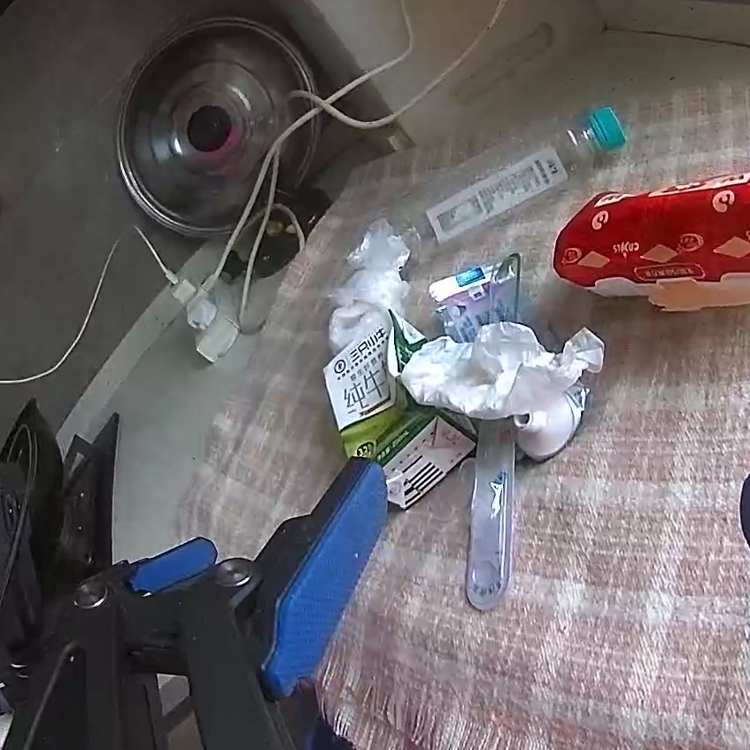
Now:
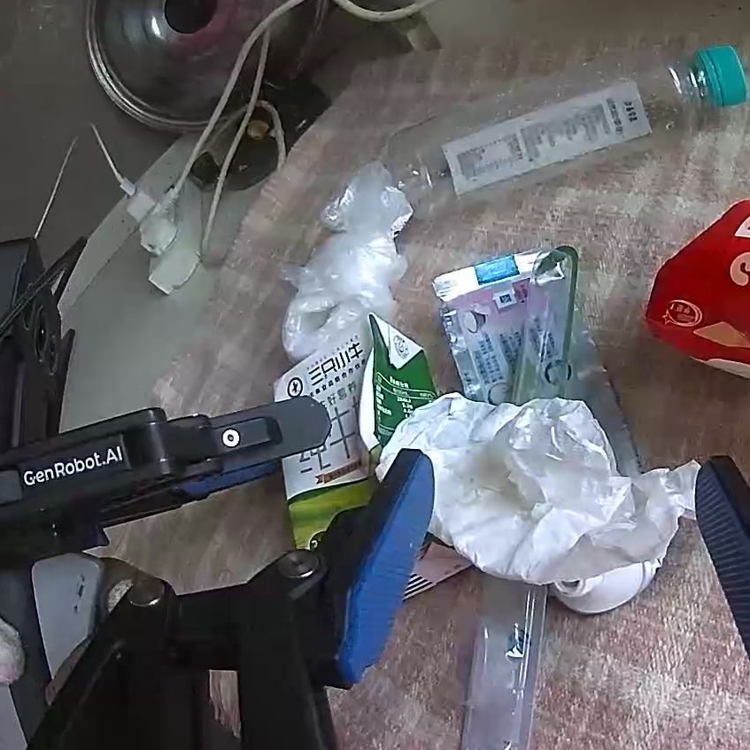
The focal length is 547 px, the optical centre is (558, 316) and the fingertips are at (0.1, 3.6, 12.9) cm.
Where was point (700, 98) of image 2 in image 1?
[592, 146]
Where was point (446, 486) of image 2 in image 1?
[444, 379]
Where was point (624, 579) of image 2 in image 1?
[560, 417]
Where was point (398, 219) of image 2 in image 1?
[401, 257]
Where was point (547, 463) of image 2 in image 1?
[501, 345]
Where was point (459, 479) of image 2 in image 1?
[452, 380]
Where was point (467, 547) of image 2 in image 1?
[459, 403]
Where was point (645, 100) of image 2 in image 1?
[561, 157]
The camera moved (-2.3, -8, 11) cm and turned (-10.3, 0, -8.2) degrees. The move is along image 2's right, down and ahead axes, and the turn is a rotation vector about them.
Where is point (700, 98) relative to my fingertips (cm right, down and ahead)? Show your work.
In image 1: (592, 146)
Lens distortion: too large to triangulate
Depth by eye: about 24.9 cm
Right of the camera: about 7.1 cm
Down from the camera: about -10.8 cm
From the fingertips = (right, down, depth) - fingertips = (7.1, -10.8, 24.9) - (0.1, 3.6, 12.9) = (7.0, -14.4, 12.0) cm
Between the fingers? no
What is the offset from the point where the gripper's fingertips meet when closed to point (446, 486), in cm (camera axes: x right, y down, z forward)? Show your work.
In image 1: (444, 379)
Lens distortion: small
Without the rotation = (444, 379) rotated by (10.3, 0, 8.2) degrees = (443, 264)
Disparity in y = 264 - 486 = -222 px
Pixels from centre = 264 - 316 = -52 px
Depth = (focal length * move down - pixels from centre * move ahead) / disparity = (547 * (-8) - (-52) * 11) / (-222) = (-4376 - (-572)) / (-222) = -3804 / (-222) = 17.1 cm
Right of the camera: about -3.7 cm
Down from the camera: about 5.6 cm
From the fingertips = (right, down, depth) - fingertips = (-3.7, 5.6, 17.1) - (0.1, 3.6, 12.9) = (-3.8, 2.0, 4.2) cm
Between the fingers? no
